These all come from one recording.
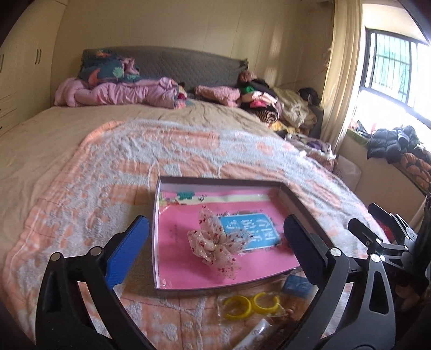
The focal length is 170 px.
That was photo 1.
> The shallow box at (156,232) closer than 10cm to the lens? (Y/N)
N
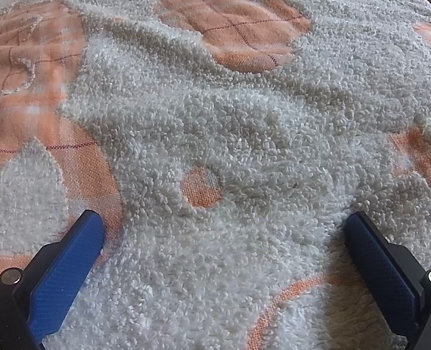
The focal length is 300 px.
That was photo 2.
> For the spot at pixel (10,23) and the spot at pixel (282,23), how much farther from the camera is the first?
5.5cm
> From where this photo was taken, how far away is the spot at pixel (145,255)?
9.2cm
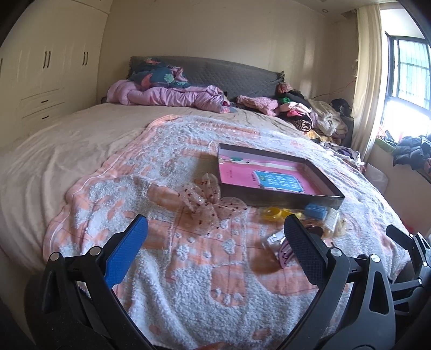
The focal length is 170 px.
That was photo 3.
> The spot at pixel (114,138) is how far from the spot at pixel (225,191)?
46.3cm
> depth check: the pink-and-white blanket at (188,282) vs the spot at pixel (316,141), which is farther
The spot at pixel (316,141)
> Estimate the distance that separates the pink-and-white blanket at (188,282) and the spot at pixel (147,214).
12.5cm
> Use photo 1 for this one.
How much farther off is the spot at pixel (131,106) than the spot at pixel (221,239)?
79.3cm
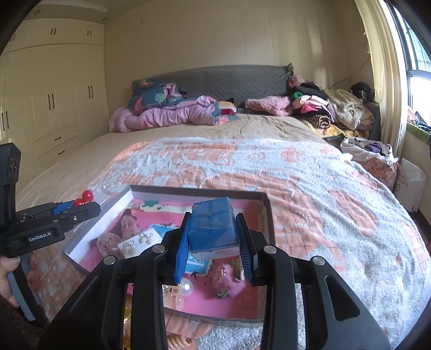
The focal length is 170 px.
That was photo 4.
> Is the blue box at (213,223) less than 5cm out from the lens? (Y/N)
N
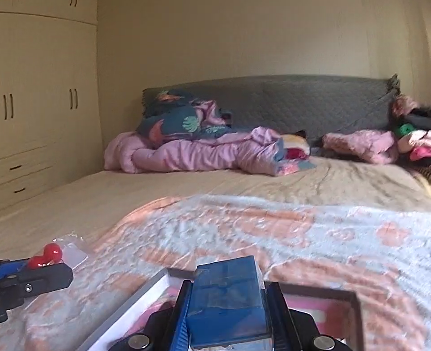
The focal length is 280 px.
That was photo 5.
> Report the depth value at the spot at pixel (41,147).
222.6cm
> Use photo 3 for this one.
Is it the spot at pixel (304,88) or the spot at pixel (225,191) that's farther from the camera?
The spot at pixel (304,88)
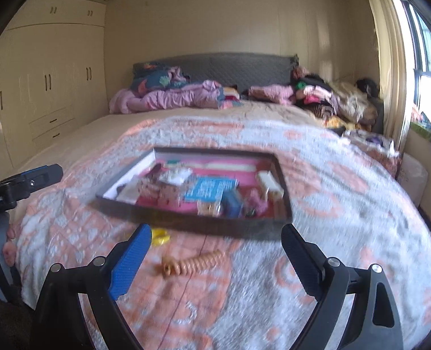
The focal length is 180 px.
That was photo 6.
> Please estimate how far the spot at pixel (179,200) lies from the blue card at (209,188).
7.3cm
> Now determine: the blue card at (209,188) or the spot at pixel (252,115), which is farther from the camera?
The spot at pixel (252,115)
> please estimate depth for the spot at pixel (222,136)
59.7cm
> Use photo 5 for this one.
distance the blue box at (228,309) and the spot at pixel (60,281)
14.5cm
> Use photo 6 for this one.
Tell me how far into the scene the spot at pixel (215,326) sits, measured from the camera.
12.3cm
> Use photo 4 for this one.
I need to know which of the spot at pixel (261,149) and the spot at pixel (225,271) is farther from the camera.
The spot at pixel (261,149)
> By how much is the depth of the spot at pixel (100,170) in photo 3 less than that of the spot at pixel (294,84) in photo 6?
130.7cm
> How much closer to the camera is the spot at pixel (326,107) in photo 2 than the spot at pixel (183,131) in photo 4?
95.7cm
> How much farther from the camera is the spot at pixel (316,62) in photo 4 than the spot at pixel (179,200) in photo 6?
126.2cm
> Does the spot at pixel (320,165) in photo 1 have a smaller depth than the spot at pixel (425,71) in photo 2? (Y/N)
N
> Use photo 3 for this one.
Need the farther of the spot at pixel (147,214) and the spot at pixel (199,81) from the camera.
The spot at pixel (199,81)
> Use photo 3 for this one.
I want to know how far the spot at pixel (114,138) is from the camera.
50.8cm
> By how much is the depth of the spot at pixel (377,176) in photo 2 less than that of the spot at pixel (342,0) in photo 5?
175.0cm
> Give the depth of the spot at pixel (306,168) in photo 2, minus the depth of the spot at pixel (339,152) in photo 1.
-139.0cm
